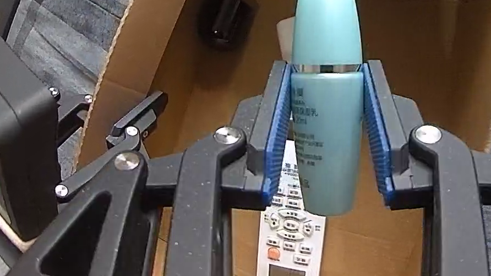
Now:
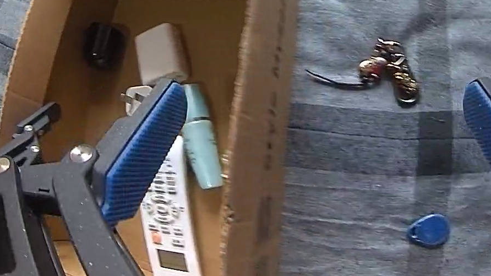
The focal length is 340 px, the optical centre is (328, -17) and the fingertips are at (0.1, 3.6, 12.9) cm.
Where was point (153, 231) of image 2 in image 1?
[272, 247]
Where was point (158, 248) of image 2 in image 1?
[272, 264]
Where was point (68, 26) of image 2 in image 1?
out of view
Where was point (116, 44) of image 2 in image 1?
[241, 21]
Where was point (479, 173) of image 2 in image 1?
out of view
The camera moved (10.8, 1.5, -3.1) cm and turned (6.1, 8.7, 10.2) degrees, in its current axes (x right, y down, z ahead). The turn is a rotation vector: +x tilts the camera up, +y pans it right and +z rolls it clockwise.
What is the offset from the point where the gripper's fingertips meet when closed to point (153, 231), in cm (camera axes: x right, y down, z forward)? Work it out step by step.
Match in image 1: (272, 247)
Lens distortion: too large to triangulate
Depth by eye ≈ 18.9 cm
Right of the camera ≈ -13.8 cm
Down from the camera ≈ 19.7 cm
Offset = (right, down, depth) − fingertips = (-13.8, 19.7, 18.9) − (0.1, 3.6, 12.9) = (-13.9, 16.1, 6.0) cm
Between the fingers? no
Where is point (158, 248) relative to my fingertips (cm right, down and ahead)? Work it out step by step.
Match in image 1: (272, 264)
Lens distortion: too large to triangulate
Depth by eye ≈ 18.3 cm
Right of the camera ≈ -13.6 cm
Down from the camera ≈ 21.2 cm
Offset = (right, down, depth) − fingertips = (-13.6, 21.2, 18.3) − (0.1, 3.6, 12.9) = (-13.7, 17.6, 5.4) cm
Between the fingers? no
